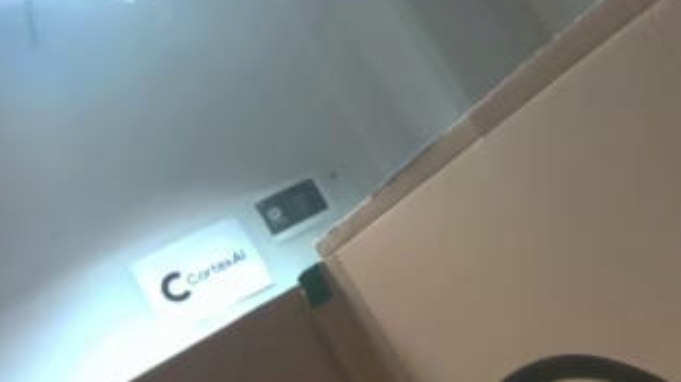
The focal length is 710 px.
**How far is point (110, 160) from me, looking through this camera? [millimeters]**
2662 millimeters

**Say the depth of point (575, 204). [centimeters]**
73.2 centimeters

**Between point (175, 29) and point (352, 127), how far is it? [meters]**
0.769 meters

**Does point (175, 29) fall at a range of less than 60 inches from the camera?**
No

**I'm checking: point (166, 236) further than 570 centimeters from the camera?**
No

